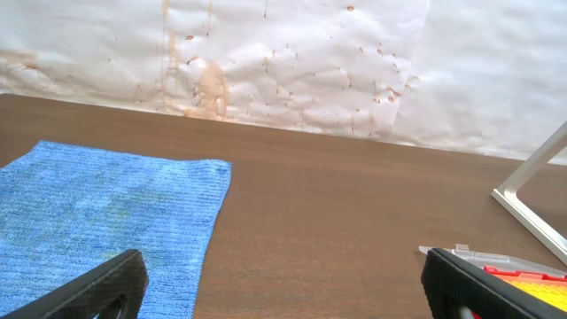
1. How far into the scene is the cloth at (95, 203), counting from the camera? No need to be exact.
That's 345 millimetres.
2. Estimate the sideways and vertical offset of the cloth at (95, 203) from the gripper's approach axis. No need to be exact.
Go 234 millimetres left and 126 millimetres down.
